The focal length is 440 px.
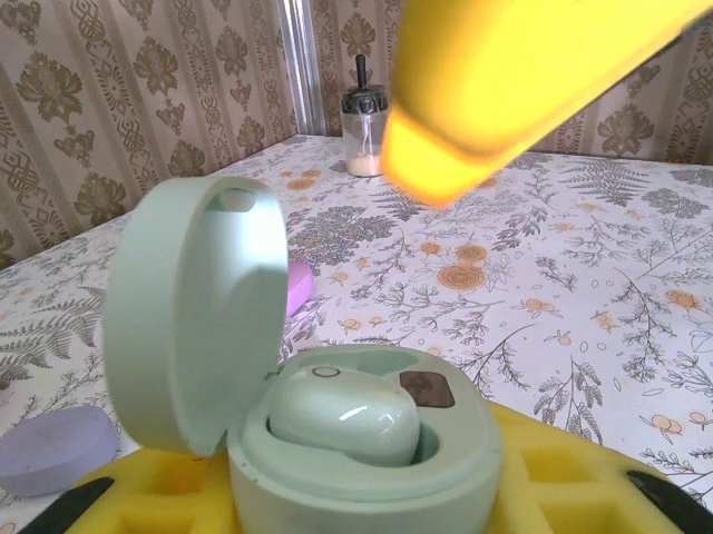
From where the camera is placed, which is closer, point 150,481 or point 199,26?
point 150,481

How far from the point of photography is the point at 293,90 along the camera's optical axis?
0.81 meters

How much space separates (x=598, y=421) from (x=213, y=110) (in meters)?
0.66

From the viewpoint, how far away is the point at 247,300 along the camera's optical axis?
0.08m

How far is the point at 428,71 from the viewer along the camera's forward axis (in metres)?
0.04

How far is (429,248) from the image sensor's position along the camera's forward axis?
41.7 cm

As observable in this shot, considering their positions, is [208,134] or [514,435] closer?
[514,435]

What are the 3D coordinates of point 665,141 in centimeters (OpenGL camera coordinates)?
(41.3, 17.1, -58.1)

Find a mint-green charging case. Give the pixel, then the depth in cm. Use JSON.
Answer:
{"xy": [368, 456], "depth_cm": 5.3}

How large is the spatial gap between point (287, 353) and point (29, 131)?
0.41 meters

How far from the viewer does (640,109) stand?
57.8 cm

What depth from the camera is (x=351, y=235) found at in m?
0.46

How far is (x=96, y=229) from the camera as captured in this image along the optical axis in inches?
20.88

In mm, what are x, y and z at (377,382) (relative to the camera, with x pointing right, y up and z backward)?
(2, -16, -61)

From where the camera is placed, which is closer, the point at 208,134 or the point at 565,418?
the point at 565,418

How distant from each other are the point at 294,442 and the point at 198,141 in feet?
2.26

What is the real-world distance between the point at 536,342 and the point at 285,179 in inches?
17.00

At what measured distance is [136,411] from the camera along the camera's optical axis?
49 millimetres
